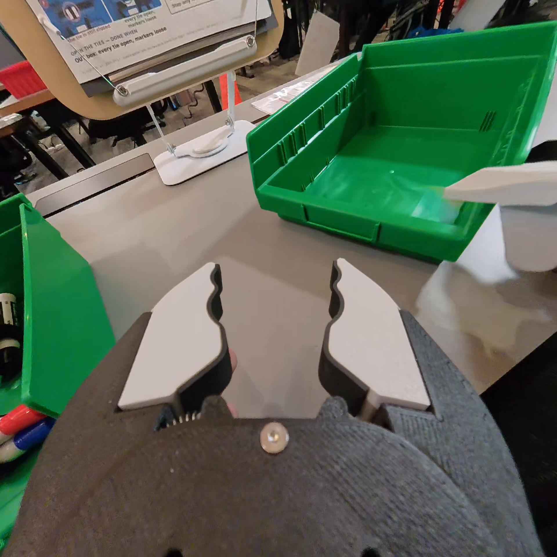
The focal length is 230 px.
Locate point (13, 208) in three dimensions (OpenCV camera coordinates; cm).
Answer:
(-28.3, -7.5, 24.9)

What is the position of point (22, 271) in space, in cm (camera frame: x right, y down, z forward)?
(-30.7, -0.9, 28.1)

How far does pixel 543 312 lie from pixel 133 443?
10.29 inches

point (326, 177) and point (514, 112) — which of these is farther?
point (326, 177)

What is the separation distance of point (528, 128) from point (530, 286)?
0.12 metres

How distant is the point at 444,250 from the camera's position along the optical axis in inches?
7.24

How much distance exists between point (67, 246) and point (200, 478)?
1.154ft

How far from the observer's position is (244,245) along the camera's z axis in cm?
28.8

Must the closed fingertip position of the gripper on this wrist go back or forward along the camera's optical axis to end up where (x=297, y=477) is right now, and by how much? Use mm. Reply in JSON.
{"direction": "back", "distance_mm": 100}

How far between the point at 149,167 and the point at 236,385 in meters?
0.50

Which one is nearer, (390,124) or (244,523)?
(244,523)

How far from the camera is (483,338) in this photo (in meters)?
0.17

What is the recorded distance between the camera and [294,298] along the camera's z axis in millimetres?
227

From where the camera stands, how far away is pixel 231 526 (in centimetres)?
3.9

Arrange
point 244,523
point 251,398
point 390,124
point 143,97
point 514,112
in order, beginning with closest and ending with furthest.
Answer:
point 244,523 < point 251,398 < point 514,112 < point 143,97 < point 390,124

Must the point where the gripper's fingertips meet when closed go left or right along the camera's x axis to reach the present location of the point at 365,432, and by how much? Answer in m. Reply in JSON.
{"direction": "right", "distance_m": 0.021}

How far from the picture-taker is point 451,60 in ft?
0.97

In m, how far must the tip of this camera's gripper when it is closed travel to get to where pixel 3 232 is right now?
0.32

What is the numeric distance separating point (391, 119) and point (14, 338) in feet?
1.91

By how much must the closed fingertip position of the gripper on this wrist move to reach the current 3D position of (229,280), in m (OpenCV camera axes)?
(-0.053, 0.011, 0.115)

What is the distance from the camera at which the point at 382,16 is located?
7.071ft

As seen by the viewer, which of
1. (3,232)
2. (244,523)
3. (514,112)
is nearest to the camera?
(244,523)

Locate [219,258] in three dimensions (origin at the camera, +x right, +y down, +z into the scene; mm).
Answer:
(-71, -24, 283)

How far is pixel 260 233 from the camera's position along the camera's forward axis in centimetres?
29.5

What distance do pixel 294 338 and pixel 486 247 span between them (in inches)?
7.85

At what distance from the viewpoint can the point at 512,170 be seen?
0.13m

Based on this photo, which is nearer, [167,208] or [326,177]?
[326,177]
